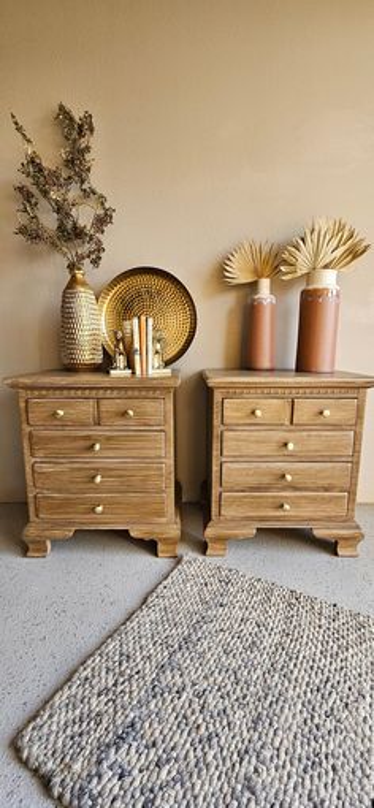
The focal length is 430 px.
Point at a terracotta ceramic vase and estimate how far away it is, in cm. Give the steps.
Position in the image: (319, 322)
Edges: (314, 371), (324, 270)
Size in pixels = sqrt((324 - 314)**2 + (371 - 270)**2) = 101 px
Real size ~ 35.5 cm
Depth = focal length * real size / size in pixels = 430 * 35.5 / 101 = 151.1 cm
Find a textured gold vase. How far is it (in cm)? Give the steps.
Position in the image: (80, 325)
Edges: (76, 268), (83, 369)
Size in pixels = sqrt((83 - 76)**2 + (369 - 268)**2) = 101 px
Real size ~ 36.4 cm
Depth = focal length * real size / size in pixels = 430 * 36.4 / 101 = 155.0 cm
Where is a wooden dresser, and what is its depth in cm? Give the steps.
Position in the image: (99, 457)
Edges: (62, 371), (159, 555)
Size in pixels = sqrt((159 - 62)**2 + (555 - 371)**2) = 208 px
Real size ~ 68.8 cm
Depth = focal length * real size / size in pixels = 430 * 68.8 / 208 = 142.2 cm
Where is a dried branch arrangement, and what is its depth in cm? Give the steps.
Position in the image: (64, 195)
Edges: (59, 105), (72, 268)
Size in pixels = sqrt((72 - 59)**2 + (268 - 105)**2) = 164 px
Real size ~ 60.6 cm
Depth = focal length * real size / size in pixels = 430 * 60.6 / 164 = 158.9 cm
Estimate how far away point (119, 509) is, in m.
1.454
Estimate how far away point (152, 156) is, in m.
1.622
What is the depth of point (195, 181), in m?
1.635
